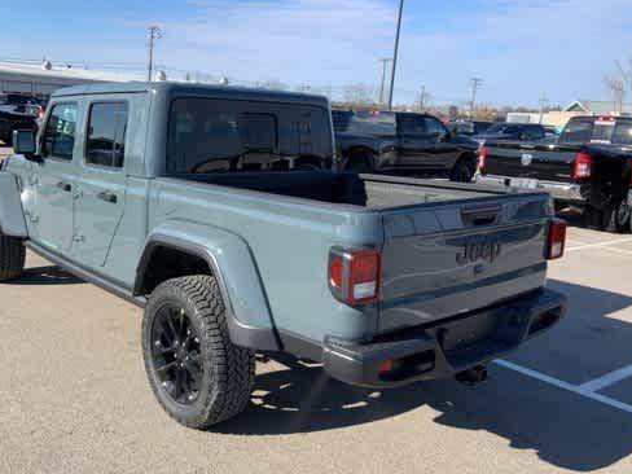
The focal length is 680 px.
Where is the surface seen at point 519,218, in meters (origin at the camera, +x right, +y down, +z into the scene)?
(1.13, -0.10, 3.81)

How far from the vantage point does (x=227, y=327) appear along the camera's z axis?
3435mm

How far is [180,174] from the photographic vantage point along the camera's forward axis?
4164 millimetres

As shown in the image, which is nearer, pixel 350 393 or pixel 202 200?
pixel 202 200

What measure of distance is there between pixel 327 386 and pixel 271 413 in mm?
559

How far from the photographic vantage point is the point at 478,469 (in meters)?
3.48

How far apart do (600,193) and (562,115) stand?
70593 mm

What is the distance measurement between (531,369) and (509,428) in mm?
1030

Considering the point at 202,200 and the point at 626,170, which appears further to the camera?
the point at 626,170

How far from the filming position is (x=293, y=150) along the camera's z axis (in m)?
4.84

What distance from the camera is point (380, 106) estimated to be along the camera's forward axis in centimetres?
4874

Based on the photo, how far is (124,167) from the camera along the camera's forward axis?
4.25 metres

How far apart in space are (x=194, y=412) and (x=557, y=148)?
28.4 ft

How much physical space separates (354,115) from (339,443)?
12656mm

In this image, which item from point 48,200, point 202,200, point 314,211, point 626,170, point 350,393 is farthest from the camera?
point 626,170

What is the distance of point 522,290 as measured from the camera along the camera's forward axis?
3980 mm

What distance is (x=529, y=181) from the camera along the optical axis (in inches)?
429

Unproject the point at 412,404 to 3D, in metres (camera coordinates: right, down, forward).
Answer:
(0.59, 1.04, 4.22)

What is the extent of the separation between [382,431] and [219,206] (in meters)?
1.56

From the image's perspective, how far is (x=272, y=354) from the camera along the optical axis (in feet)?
15.7

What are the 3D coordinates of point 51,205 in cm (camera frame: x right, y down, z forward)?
(-206, -25, 524)

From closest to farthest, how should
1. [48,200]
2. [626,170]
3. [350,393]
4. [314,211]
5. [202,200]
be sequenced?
1. [314,211]
2. [202,200]
3. [350,393]
4. [48,200]
5. [626,170]

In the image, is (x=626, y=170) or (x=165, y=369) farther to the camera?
(x=626, y=170)
